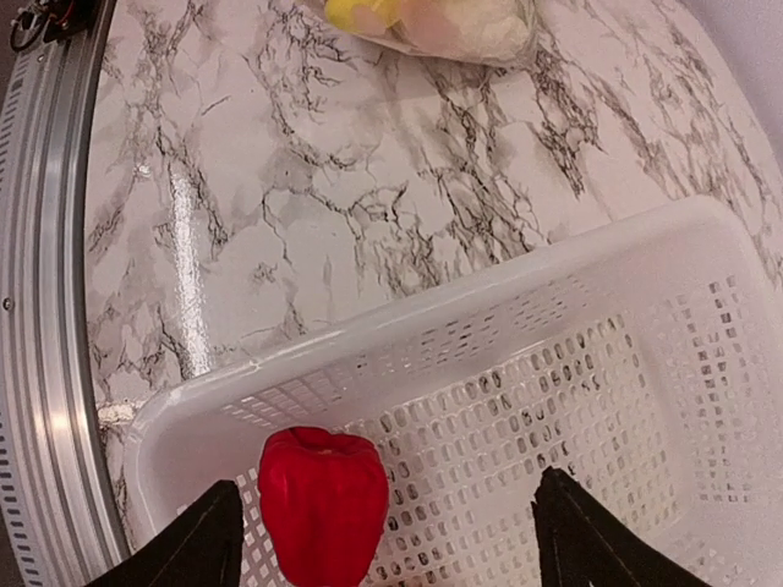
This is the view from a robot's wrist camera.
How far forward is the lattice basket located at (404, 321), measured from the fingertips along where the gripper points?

~3.2 inches

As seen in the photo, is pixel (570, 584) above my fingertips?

no

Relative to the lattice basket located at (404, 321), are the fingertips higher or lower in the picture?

lower

